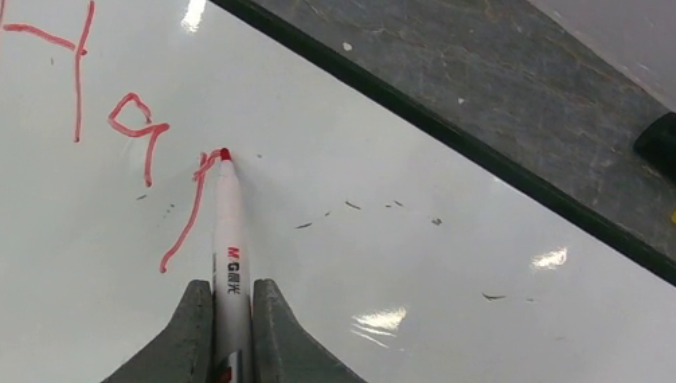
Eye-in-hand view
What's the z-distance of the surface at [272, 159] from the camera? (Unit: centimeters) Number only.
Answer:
18.4
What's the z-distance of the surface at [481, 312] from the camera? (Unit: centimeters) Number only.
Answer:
19.4
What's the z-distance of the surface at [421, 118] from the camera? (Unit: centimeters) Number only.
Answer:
17.6
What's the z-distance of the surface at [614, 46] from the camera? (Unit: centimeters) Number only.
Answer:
52.5
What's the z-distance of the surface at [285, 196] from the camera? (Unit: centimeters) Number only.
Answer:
18.8
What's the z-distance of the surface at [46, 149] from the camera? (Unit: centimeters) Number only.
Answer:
18.9
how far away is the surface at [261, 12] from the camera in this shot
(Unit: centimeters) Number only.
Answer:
17.0
